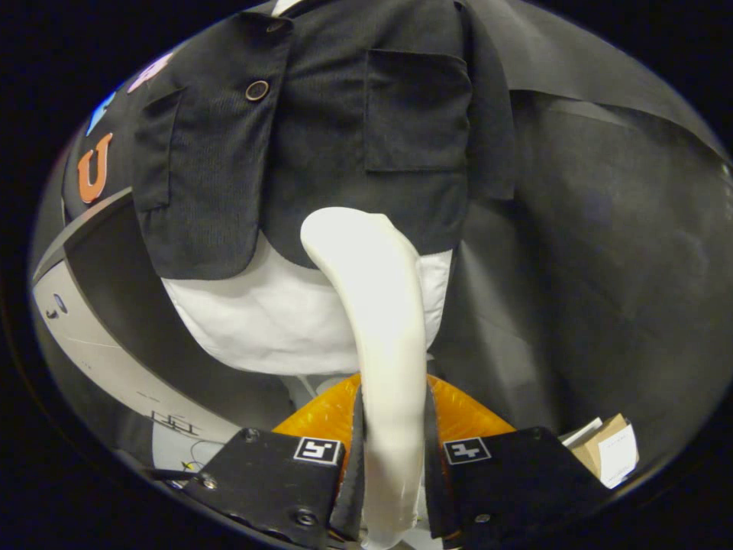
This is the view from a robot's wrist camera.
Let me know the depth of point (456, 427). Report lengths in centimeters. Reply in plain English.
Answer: Point (456, 427) lies at roughly 7.7 centimeters from the camera.
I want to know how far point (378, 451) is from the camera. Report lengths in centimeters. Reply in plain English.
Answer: The range from the camera to point (378, 451) is 8.3 centimeters.
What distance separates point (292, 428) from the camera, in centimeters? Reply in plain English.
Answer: From the lens, point (292, 428) is about 7.8 centimeters away.
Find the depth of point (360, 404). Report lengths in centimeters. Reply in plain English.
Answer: The z-distance from the camera to point (360, 404) is 10.3 centimeters.
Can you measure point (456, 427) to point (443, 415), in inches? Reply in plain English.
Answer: Going straight from point (456, 427) to point (443, 415) covers 0.5 inches.
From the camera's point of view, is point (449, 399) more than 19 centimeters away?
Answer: no
